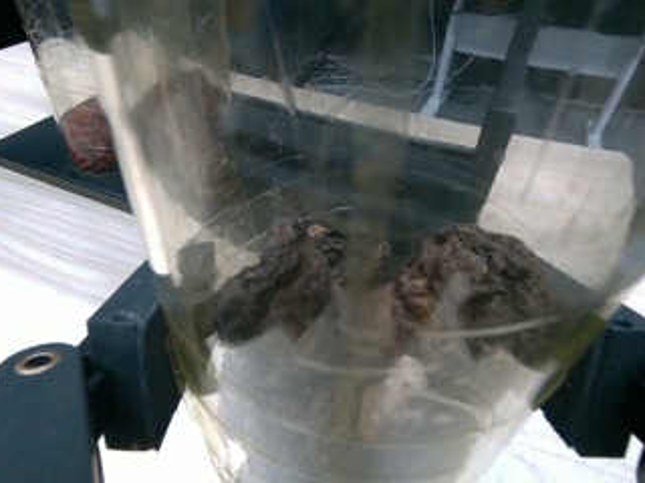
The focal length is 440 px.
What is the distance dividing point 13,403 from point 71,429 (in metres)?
0.01

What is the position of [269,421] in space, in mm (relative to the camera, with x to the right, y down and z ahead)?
(-8, 28, 67)

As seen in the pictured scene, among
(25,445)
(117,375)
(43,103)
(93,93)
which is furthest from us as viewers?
(43,103)

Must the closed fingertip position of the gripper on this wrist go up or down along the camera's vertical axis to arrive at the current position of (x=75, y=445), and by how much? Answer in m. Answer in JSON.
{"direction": "down", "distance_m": 0.017}

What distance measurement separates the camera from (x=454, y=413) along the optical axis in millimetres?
63

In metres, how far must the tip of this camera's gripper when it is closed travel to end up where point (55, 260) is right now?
0.25

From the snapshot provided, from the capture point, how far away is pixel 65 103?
300 mm

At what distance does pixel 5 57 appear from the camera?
544 millimetres

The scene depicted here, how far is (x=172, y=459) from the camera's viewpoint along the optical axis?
195 mm

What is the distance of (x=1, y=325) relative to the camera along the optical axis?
24.3 cm

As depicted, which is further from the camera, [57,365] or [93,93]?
[93,93]

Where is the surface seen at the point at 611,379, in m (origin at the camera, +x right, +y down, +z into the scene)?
(0.046, 0.022, 0.072)

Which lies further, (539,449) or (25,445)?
(539,449)

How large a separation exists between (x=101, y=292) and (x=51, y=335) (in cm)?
3.7

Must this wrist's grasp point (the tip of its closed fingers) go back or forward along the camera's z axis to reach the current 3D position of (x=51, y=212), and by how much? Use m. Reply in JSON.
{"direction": "forward", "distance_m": 0.206}

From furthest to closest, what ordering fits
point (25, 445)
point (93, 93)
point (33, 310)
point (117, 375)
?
point (93, 93), point (33, 310), point (117, 375), point (25, 445)

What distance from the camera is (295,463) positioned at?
7.1cm

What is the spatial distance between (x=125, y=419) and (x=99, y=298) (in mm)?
217

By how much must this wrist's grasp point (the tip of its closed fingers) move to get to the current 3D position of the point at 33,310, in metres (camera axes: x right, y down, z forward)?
(-0.176, 0.035, 0.139)

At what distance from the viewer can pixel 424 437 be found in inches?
2.55

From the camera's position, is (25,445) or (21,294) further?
(21,294)

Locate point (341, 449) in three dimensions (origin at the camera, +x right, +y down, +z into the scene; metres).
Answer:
(0.003, 0.032, 0.066)

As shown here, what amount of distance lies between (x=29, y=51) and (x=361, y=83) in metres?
0.70

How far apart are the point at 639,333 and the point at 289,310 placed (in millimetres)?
56

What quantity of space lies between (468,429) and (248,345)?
0.04m

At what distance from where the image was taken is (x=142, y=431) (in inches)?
2.77

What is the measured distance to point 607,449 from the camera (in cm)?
7.5
